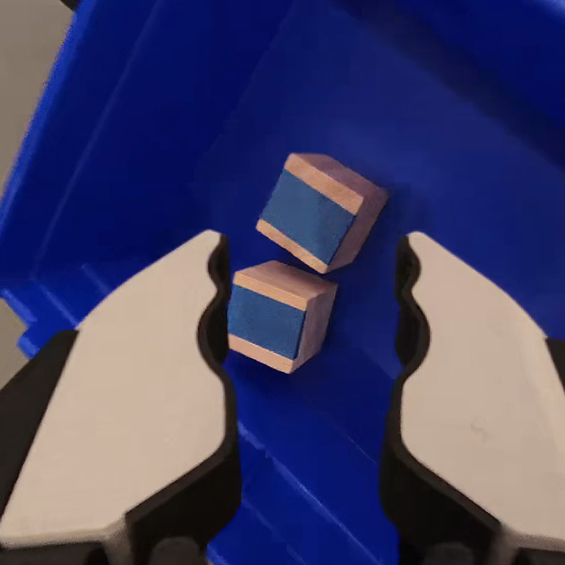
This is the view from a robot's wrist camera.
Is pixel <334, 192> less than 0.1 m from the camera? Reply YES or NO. NO.
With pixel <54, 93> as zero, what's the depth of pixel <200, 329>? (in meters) -0.100
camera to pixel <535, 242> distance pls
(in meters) 0.219
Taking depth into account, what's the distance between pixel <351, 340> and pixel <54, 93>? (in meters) 0.172
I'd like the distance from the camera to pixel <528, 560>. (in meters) 0.060
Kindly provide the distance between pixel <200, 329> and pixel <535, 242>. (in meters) 0.177
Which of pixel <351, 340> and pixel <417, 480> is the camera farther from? pixel <351, 340>
